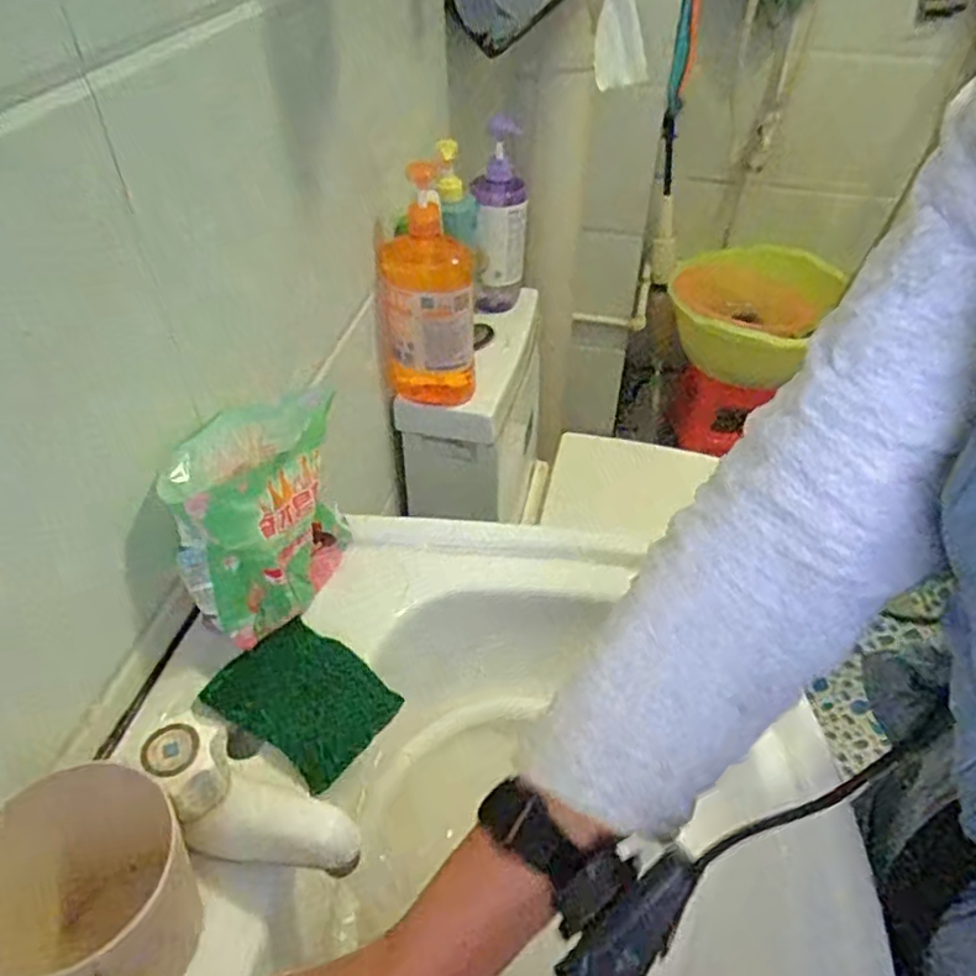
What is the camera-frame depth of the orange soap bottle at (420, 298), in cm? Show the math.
Edges: (423, 160), (428, 405)
Physical size across the line of sight: about 28.2 cm
Size in the image = sqrt((428 - 423)^2 + (405 - 160)^2) = 245 px
Focal length: about 730 px
Depth = focal length * physical size / size in the image = 730 * 28.2 / 245 = 84.0 cm
